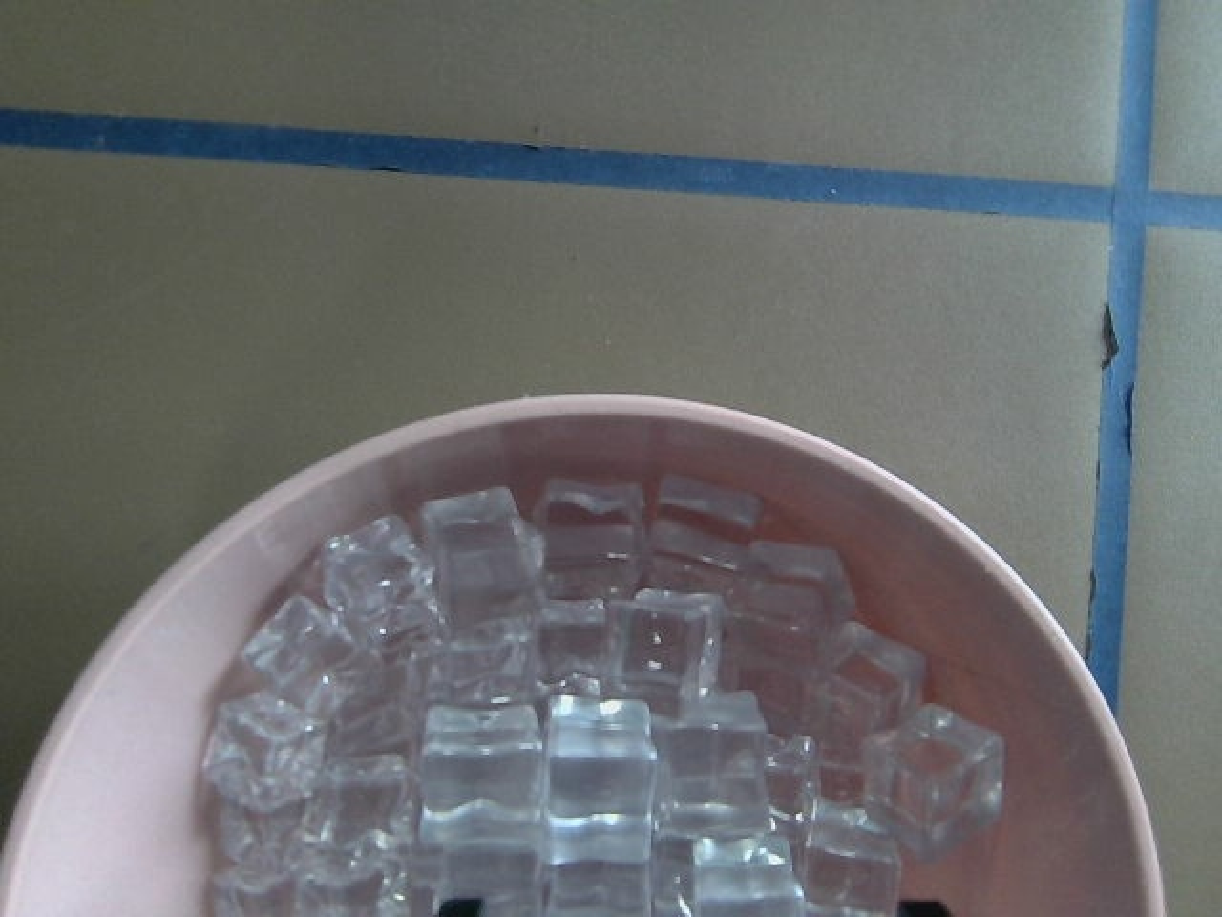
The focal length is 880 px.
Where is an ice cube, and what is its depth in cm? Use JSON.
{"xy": [264, 749], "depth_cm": 19.4}
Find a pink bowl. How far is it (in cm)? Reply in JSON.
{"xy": [107, 835], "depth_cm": 16.6}
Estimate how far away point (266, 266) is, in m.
0.243
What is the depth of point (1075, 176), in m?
0.257
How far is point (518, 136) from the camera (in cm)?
24.7
